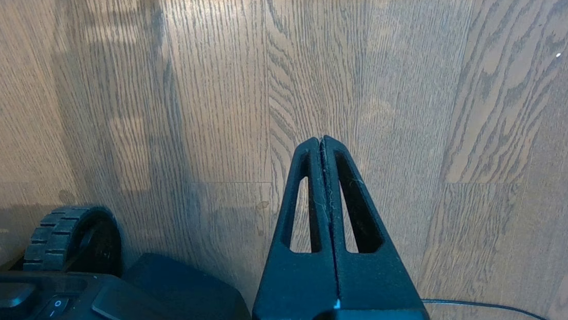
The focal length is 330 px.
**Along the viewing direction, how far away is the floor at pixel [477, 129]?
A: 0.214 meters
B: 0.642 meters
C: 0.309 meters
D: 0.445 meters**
D

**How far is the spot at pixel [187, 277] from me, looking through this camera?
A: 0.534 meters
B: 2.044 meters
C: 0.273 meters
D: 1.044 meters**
A

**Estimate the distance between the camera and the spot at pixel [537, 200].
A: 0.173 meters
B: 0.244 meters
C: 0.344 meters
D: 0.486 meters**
D

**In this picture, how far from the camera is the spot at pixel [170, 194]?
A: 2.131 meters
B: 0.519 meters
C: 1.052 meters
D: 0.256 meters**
B

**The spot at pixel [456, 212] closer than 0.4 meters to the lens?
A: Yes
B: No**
B

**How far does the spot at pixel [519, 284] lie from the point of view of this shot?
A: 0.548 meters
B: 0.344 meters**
A

